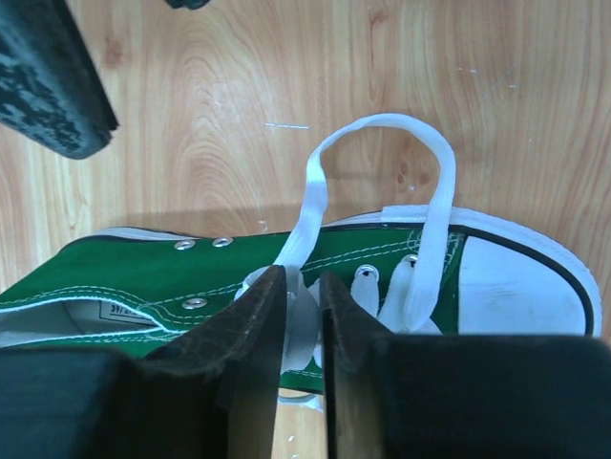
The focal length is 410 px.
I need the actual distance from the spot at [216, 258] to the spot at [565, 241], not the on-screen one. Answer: ~0.159 m.
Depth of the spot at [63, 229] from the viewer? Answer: ~0.244 m.
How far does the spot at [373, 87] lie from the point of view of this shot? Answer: ~0.195 m.
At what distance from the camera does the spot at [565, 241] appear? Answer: ~0.185 m.
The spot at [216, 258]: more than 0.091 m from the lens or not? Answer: Yes.
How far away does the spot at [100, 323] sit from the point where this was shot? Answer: ~0.185 m.
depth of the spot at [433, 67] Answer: ~0.187 m.
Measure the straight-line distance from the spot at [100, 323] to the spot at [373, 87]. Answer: ~0.166 m.
